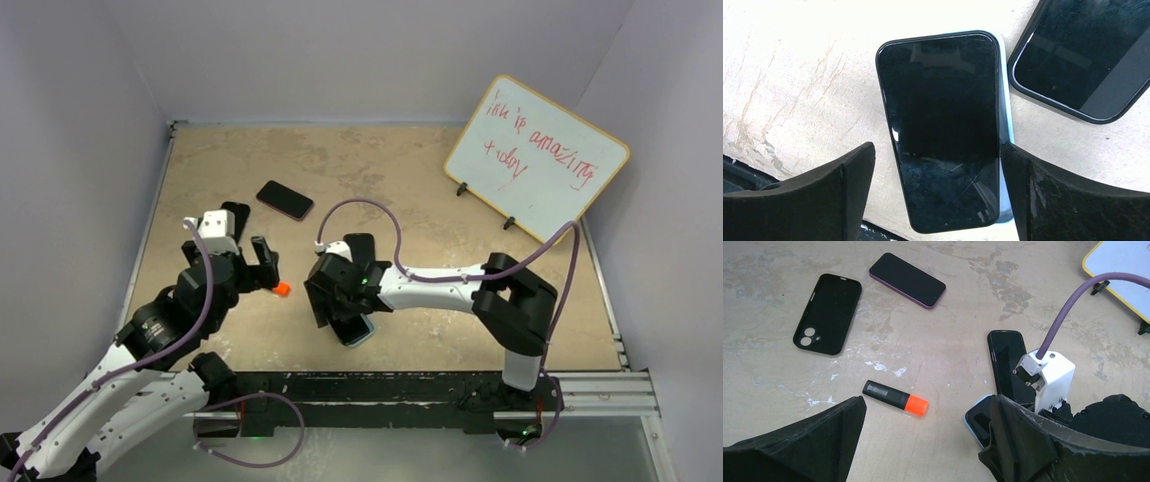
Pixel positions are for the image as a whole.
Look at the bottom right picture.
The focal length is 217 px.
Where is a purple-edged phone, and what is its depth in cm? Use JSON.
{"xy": [907, 279], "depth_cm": 42.8}
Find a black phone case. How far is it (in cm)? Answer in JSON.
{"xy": [828, 313], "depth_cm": 37.2}
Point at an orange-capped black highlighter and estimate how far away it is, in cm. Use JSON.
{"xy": [896, 398], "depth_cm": 34.3}
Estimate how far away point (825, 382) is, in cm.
34.3
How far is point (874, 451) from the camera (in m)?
0.326
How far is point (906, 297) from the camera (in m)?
0.420
